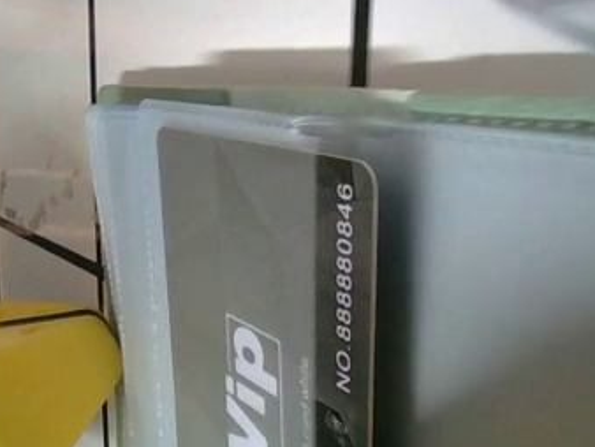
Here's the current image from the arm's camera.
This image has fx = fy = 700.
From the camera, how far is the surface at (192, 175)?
roughly 0.112 meters
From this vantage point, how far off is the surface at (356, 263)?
roughly 0.082 meters
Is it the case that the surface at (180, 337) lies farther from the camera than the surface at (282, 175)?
yep
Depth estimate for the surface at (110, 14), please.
roughly 0.169 meters
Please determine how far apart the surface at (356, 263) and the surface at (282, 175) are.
roughly 0.017 meters
